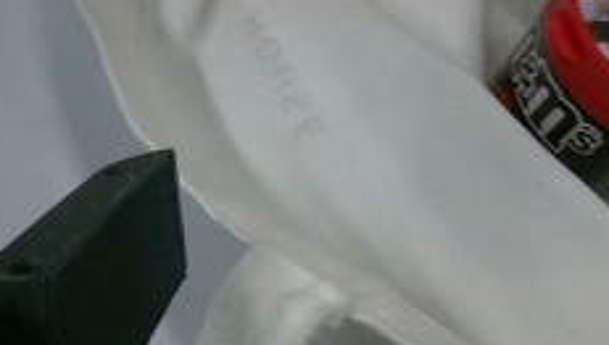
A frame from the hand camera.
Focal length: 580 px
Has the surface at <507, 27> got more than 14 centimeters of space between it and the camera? yes
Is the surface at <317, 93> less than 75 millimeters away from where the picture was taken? no
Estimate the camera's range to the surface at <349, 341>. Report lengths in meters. ~0.134 meters
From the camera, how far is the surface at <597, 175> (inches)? ~6.4 inches
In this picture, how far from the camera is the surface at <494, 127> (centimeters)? ~15.3 centimeters
